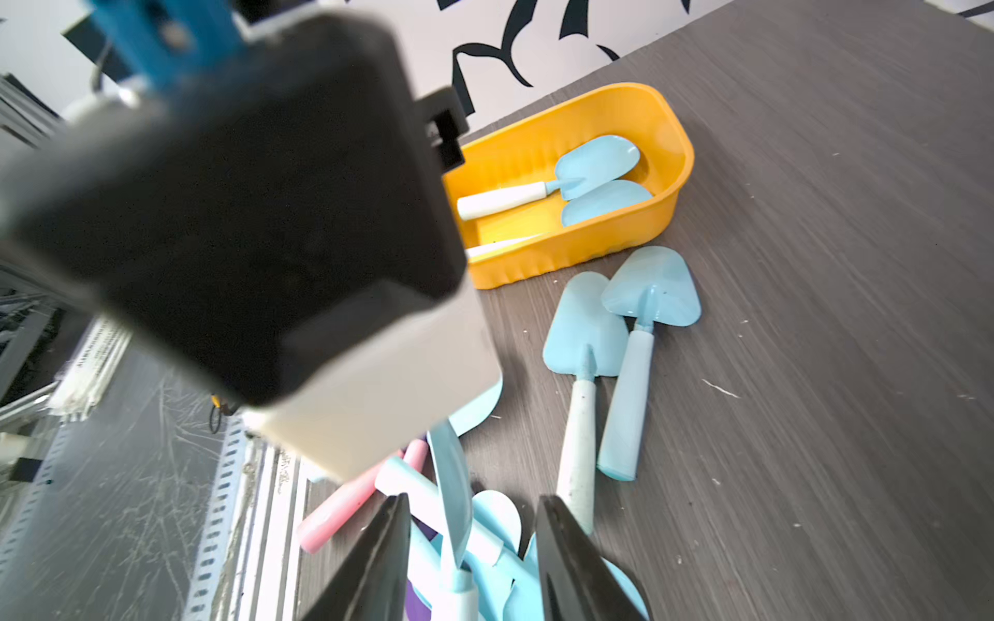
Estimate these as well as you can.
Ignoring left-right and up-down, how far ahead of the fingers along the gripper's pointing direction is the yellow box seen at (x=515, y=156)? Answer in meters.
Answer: 0.37 m
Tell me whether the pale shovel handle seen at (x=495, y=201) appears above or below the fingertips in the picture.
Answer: Above
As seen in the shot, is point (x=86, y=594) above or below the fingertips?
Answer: Below
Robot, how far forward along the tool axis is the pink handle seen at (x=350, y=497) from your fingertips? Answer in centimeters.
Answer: 14 cm
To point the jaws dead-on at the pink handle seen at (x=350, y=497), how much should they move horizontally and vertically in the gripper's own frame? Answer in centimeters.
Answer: Left: 11 cm and down: 18 cm
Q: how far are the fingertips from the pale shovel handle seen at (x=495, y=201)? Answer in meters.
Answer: 0.34 m
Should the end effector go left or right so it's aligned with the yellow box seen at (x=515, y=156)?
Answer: Right
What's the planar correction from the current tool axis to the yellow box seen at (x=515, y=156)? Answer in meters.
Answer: Right: 0.04 m and up: 0.06 m
